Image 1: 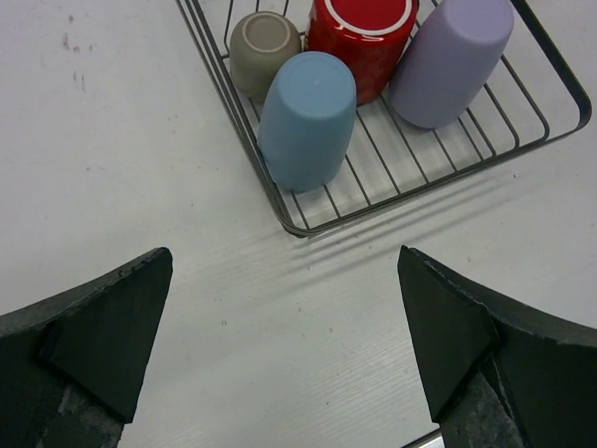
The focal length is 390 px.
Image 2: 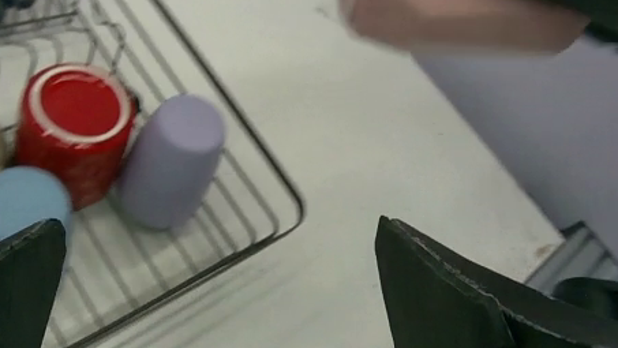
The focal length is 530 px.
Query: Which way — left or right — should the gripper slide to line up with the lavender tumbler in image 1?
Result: right
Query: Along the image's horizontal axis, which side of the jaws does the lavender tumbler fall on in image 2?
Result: left
